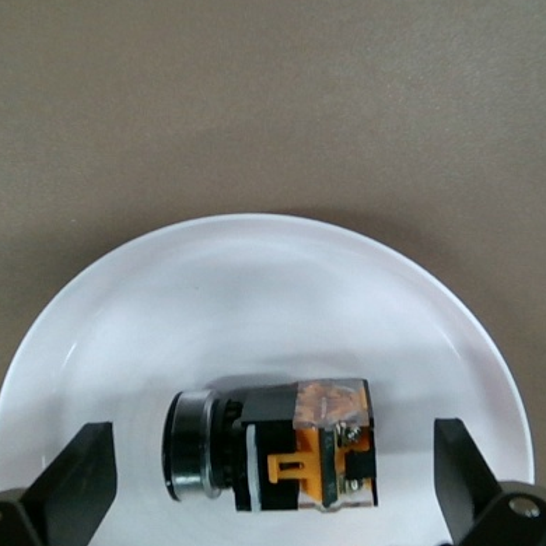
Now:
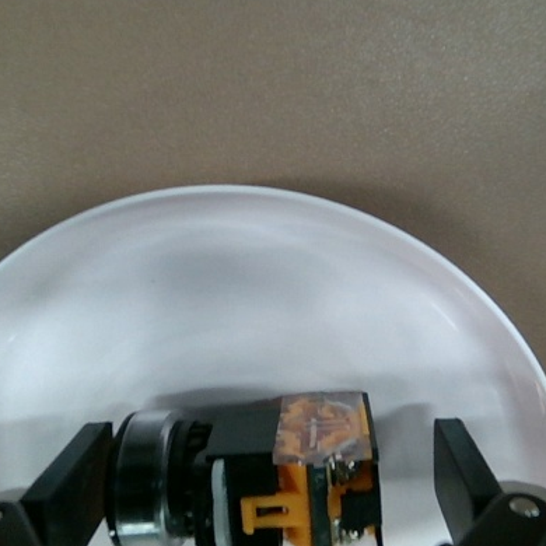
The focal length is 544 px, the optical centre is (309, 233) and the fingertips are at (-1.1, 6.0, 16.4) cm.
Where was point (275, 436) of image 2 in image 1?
[294, 409]
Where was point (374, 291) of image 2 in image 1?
[374, 298]
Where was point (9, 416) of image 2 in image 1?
[80, 393]
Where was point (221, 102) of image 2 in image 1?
[253, 147]
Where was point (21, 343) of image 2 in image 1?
[90, 337]
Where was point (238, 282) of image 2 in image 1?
[265, 289]
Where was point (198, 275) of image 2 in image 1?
[232, 283]
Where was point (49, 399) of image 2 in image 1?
[112, 381]
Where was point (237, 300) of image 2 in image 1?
[263, 303]
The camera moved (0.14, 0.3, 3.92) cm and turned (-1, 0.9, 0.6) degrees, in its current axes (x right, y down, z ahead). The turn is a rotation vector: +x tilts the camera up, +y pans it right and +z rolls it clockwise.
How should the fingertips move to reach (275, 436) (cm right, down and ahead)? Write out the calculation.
Same point in image 1: (294, 409)
Lens distortion: small
With the camera's turn undone = (294, 409) rotated by (1, -0.9, -0.6) degrees = (287, 399)
Parallax in y = 399 - 436 = -37 px
Pixels from centre = 399 - 233 = 166 px
Depth = (focal length · move down - pixels from centre · move ahead) / parallax = (544 · 0.3 - 166 · 3.92) / (-37) = (163.2 - 650.72) / (-37) = -487.52 / (-37) = 13.2 cm
Right of the camera = (x - centre x) · depth / focal length = (275 - 309) · 13.2 / 544 = -0.8 cm
Down from the camera = (y - centre y) · depth / focal length = (436 - 233) · 13.2 / 544 = 4.9 cm
Offset = (right, down, depth) - fingertips = (-0.8, 4.9, 13.2) - (-1.1, 6.0, 16.4) = (0.3, -1.1, -3.2) cm
If I closed now, would that point be between the fingertips? maybe
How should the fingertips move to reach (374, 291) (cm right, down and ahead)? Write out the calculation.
Same point in image 1: (374, 298)
Lens distortion: small
With the camera's turn undone = (374, 298) rotated by (1, -0.9, -0.6) degrees = (366, 288)
Parallax in x = 366 - 374 = -8 px, too small to triangulate
Depth ≈ 14.7 cm
Right of the camera = (x - centre x) · depth / focal length = (374 - 309) · 14.7 / 544 = 1.8 cm
Down from the camera = (y - centre y) · depth / focal length = (291 - 233) · 14.7 / 544 = 1.6 cm
Offset = (right, down, depth) - fingertips = (1.8, 1.6, 14.7) - (-1.1, 6.0, 16.4) = (2.9, -4.4, -1.7) cm
If I closed now, would that point be between the fingertips? no
